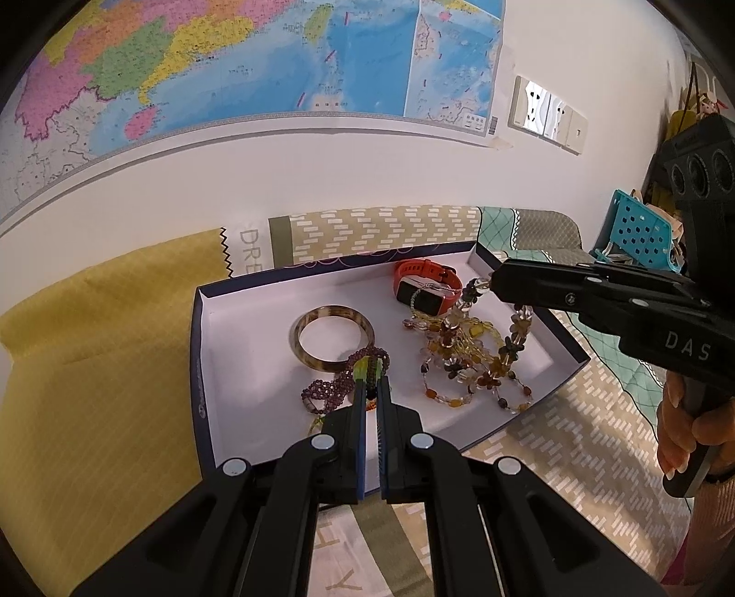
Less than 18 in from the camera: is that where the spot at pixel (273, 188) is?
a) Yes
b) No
a) Yes
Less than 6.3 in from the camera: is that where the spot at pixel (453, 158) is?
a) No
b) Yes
a) No
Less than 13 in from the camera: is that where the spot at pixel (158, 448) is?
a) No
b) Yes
b) Yes
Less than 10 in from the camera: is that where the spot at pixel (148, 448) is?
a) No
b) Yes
b) Yes
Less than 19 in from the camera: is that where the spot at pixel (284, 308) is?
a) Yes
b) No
a) Yes
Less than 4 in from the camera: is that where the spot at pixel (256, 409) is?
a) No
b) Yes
a) No
